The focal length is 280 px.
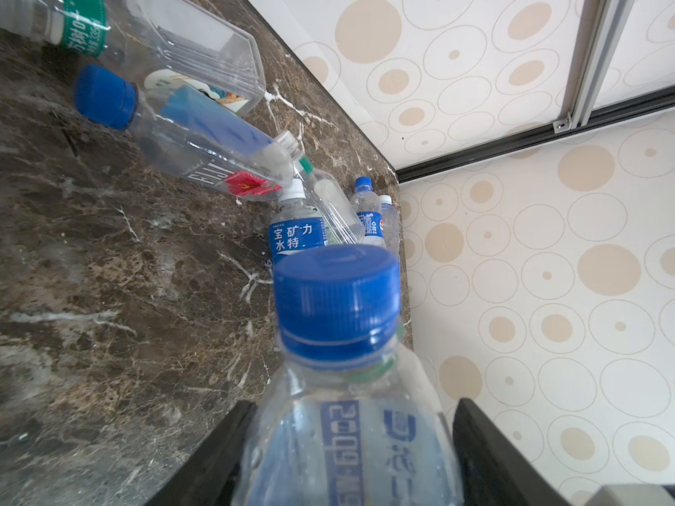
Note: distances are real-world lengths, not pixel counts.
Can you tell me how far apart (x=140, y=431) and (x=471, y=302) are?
70.5 cm

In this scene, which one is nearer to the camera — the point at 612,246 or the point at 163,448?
the point at 163,448

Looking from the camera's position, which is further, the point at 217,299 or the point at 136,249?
the point at 217,299

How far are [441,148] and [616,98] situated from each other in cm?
36.5

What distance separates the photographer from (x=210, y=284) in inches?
10.26

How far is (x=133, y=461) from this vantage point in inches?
7.71

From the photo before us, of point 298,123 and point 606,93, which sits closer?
point 298,123

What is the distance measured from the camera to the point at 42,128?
0.595 feet

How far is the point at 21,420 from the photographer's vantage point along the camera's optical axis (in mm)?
158

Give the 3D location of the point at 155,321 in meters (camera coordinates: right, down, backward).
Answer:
(-0.135, 0.048, -0.219)

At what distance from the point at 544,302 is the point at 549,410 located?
0.22 metres

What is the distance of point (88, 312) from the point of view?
0.616 ft

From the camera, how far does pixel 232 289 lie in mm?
279

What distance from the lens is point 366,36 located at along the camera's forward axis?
449 millimetres

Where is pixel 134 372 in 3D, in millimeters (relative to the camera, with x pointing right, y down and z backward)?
(-140, 77, -204)

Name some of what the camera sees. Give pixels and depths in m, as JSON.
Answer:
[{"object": "Fiji bottle", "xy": [210, 149], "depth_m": 0.219}, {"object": "blue cap", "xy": [336, 302], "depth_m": 0.060}]

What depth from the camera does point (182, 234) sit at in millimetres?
246

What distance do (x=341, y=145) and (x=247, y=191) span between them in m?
0.29
